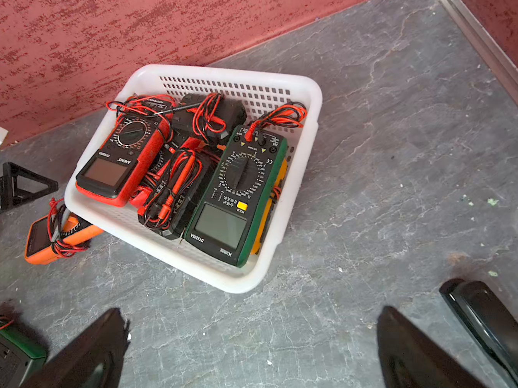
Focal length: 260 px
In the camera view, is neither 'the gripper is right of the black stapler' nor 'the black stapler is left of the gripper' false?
no
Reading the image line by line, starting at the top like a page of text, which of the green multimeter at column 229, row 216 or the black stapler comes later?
the black stapler
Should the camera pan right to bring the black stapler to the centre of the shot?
yes
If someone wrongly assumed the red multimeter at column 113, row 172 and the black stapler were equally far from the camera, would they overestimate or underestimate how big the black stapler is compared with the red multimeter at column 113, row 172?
overestimate
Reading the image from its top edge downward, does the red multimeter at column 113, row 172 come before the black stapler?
yes
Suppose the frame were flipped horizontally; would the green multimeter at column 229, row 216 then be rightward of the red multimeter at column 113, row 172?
no
